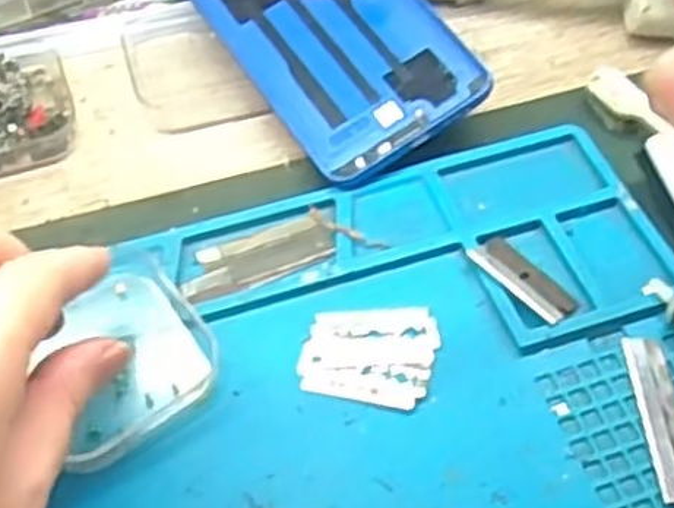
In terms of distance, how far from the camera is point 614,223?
0.356m

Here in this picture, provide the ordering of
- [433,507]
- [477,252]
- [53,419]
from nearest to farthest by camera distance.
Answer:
[53,419] → [433,507] → [477,252]

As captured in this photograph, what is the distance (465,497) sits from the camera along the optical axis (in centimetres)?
29.4

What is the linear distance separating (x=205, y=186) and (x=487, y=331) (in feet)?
0.413

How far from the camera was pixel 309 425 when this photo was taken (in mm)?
307

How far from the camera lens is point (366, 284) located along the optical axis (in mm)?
338

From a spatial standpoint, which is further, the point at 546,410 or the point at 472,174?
the point at 472,174

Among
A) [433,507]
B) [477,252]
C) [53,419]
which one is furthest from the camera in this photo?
[477,252]

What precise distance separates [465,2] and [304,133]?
12.4cm

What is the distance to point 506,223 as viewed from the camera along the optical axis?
0.353 meters

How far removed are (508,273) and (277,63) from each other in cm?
13.1

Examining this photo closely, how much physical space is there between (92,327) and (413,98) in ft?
0.495

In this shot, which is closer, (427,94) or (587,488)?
(587,488)

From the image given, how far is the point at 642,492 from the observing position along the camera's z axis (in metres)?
0.294

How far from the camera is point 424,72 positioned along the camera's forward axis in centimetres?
38.0

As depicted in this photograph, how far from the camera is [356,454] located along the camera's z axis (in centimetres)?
30.2

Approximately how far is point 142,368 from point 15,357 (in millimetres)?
92

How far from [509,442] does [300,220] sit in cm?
11.1

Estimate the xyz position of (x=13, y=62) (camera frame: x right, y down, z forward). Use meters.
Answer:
(-0.137, -0.081, 0.400)

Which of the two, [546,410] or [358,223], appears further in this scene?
[358,223]

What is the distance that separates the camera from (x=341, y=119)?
14.80 inches

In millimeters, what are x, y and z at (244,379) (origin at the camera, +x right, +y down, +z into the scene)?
(-30, 41, 316)

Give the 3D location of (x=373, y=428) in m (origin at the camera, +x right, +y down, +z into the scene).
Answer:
(0.012, 0.055, 0.307)
